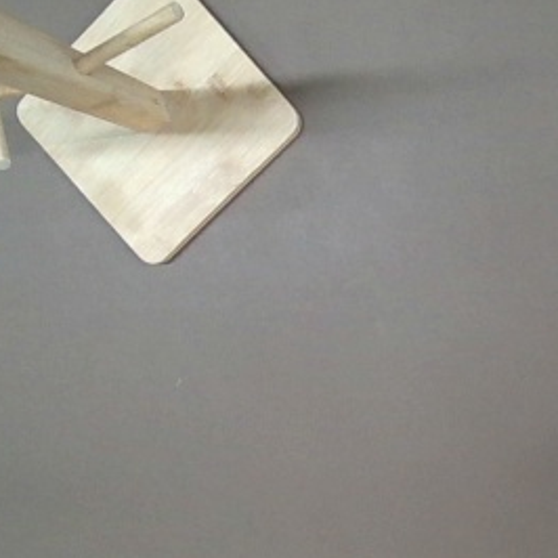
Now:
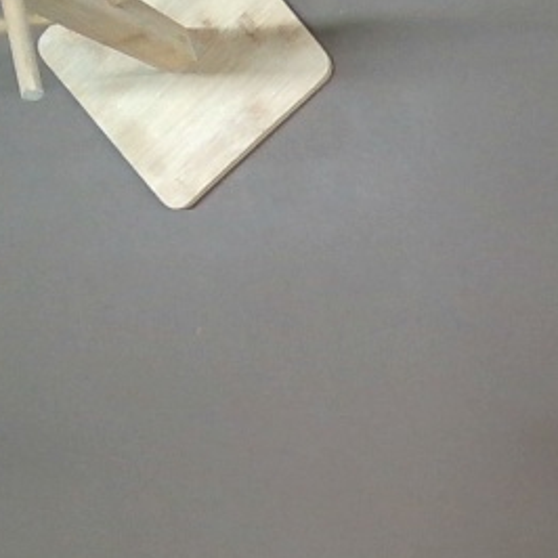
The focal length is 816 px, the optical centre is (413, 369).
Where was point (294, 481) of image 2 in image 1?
[277, 528]
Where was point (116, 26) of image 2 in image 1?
[87, 93]
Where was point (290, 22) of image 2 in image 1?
[259, 81]
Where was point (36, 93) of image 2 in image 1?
[4, 163]
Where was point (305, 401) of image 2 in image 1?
[285, 449]
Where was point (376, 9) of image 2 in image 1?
[342, 66]
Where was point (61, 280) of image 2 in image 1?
[43, 336]
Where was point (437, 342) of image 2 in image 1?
[413, 386]
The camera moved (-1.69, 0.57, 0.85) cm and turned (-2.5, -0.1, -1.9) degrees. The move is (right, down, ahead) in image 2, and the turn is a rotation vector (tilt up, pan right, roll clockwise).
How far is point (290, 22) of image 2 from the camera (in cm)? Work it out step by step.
Match in image 1: (259, 81)
Lens distortion: small
Without the rotation = (259, 81) rotated by (2.5, 0.1, 1.9) degrees = (268, 35)
Disparity in x = 268 - 290 = -22 px
Pixels from centre = 268 - 413 = -145 px
Depth = (focal length · move right - pixels from centre · move ahead) / disparity = (816 · (-1.69) - (-145) · 0.85) / (-22) = (-1379.04 - (-123.25)) / (-22) = -1255.79 / (-22) = 57.1 cm
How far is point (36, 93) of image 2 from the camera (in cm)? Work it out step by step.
Match in image 1: (4, 163)
Lens distortion: small
Without the rotation = (4, 163) rotated by (2.5, 0.1, 1.9) degrees = (8, 111)
Disparity in x = 8 - 36 = -28 px
Pixels from centre = 8 - 413 = -405 px
Depth = (focal length · move right - pixels from centre · move ahead) / disparity = (816 · (-1.69) - (-405) · 0.85) / (-28) = (-1379.04 - (-344.25)) / (-28) = -1034.79 / (-28) = 37.0 cm
